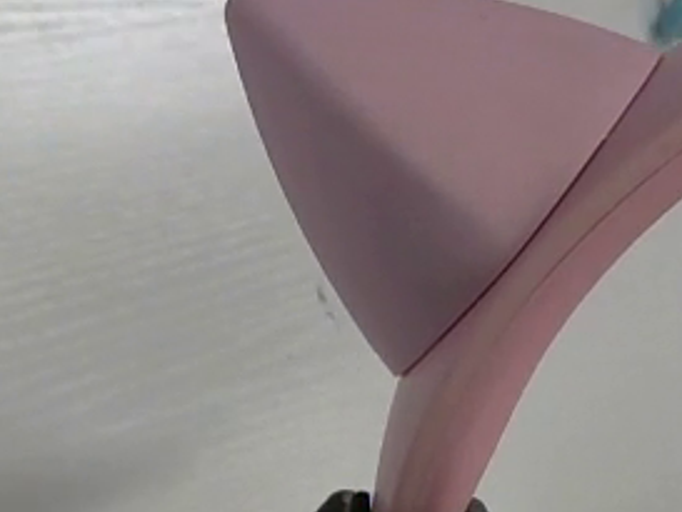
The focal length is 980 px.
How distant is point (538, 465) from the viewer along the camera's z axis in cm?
36.7

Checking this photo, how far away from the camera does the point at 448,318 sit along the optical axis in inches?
4.58

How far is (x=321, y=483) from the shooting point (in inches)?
12.65

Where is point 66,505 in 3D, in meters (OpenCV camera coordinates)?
(-0.079, 0.072, 0.282)

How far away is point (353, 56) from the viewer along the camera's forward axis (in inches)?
4.67

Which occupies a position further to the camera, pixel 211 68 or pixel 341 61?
pixel 211 68

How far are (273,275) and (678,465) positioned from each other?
0.205 metres

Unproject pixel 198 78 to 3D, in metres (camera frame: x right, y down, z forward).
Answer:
(-0.042, -0.052, 0.313)

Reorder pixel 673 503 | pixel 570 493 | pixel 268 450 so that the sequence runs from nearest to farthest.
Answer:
pixel 268 450 < pixel 570 493 < pixel 673 503

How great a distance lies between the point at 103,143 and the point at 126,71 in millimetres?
22

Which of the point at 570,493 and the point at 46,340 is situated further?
the point at 570,493

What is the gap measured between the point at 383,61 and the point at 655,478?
328mm

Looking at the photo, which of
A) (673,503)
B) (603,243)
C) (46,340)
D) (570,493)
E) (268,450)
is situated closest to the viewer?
(603,243)

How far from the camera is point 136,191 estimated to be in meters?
0.300

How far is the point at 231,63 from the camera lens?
1.043 ft

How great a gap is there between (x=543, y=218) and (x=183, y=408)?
211 mm

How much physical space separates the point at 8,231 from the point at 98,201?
0.026m

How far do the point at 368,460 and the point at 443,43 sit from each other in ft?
0.762

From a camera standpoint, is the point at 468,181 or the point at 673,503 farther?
the point at 673,503

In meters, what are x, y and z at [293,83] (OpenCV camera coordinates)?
(-0.005, -0.020, 0.121)

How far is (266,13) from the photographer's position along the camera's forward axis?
0.400ft

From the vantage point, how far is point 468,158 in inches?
4.43

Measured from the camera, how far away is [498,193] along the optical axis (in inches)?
4.36
